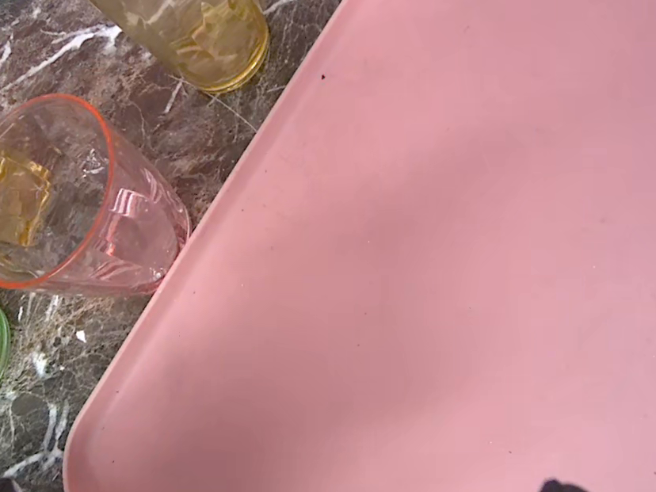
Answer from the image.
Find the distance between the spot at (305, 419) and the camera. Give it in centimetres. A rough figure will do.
Approximately 26 centimetres
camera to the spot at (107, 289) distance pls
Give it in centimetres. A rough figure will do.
Approximately 26 centimetres
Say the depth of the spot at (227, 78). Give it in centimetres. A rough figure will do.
Approximately 30 centimetres
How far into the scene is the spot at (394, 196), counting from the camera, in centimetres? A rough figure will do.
Approximately 27 centimetres
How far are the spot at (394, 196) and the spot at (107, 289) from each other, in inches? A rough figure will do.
Approximately 6 inches
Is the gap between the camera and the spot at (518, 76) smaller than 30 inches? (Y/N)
Y
